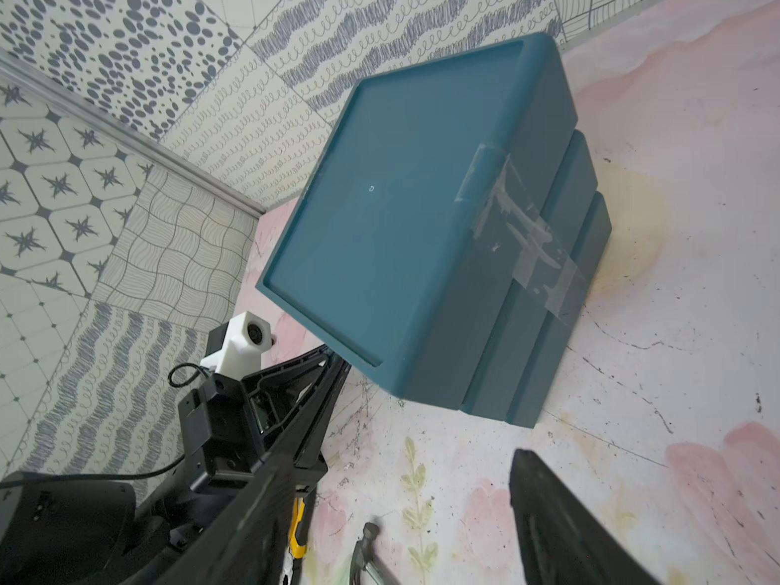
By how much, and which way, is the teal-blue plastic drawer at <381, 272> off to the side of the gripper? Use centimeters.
1.2 cm left.
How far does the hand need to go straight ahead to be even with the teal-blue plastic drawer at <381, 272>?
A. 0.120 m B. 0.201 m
A
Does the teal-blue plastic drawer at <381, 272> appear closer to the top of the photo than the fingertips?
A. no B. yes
B
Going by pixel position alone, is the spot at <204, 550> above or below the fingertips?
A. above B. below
B
